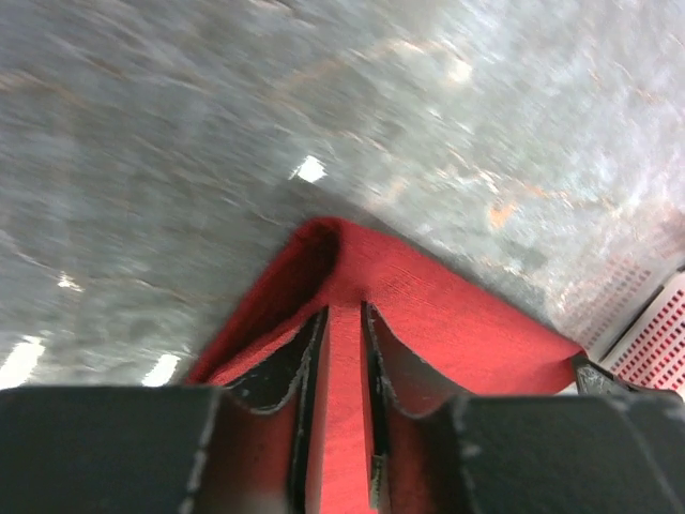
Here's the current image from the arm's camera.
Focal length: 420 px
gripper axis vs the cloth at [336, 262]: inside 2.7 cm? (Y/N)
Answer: Y
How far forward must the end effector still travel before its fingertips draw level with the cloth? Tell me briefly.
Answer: Around 0.9 cm to go.
